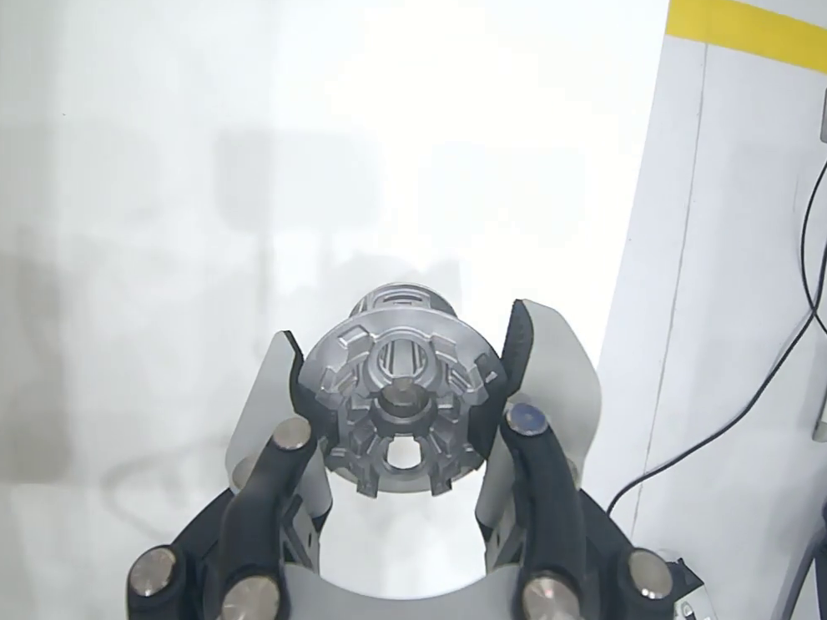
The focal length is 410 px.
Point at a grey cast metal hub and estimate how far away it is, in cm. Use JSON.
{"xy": [403, 368], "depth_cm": 10.1}
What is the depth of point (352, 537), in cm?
20.6
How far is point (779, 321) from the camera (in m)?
0.822
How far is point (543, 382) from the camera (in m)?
0.096
